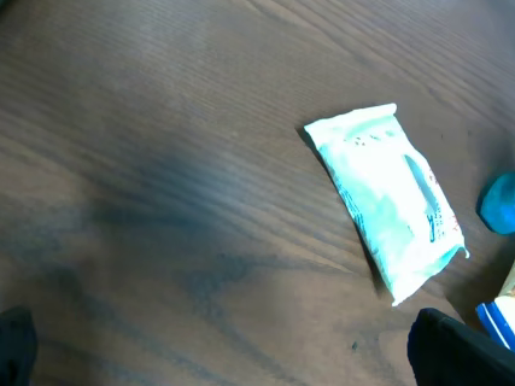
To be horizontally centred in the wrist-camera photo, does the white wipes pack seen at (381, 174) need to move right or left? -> Left
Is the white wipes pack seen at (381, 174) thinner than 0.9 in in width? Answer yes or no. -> No
